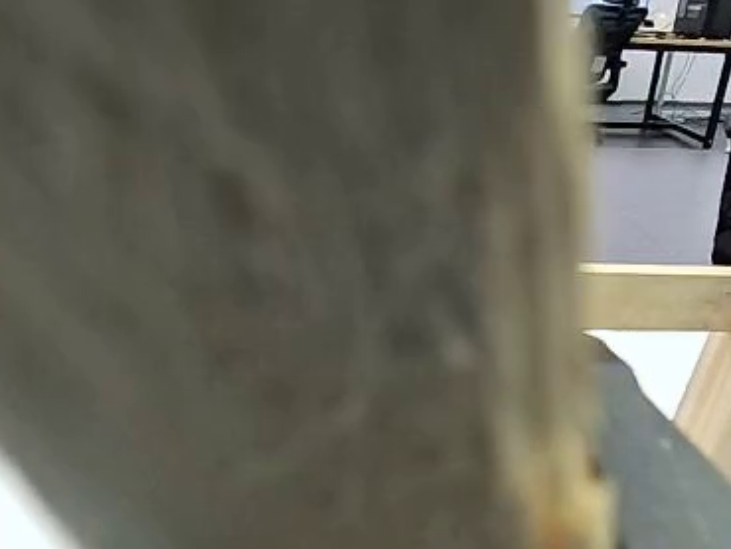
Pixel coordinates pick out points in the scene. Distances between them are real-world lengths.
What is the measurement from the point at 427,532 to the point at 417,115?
0.109ft

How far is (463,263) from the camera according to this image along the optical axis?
0.043 meters

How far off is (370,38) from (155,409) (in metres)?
0.030

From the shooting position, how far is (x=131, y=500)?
1.88 inches

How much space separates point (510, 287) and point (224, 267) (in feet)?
0.068

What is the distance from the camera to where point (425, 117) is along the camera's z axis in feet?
0.134

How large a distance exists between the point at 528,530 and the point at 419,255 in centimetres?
2.6

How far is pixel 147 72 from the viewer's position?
40 mm

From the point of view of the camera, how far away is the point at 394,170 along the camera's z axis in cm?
4.2

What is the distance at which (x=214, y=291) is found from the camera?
0.043 m

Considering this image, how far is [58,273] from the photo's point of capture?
0.139 ft

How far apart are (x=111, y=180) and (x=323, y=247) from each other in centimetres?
1.4

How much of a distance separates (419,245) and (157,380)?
0.022 metres

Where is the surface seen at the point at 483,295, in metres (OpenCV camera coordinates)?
(0.009, 0.002, 0.044)

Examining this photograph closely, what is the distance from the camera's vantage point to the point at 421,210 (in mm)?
42

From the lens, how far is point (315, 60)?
0.040 metres

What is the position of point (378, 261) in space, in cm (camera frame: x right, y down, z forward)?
(0.1, -0.1, 4.3)

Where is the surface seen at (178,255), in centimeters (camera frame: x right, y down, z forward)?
(-1.3, -0.1, 4.2)
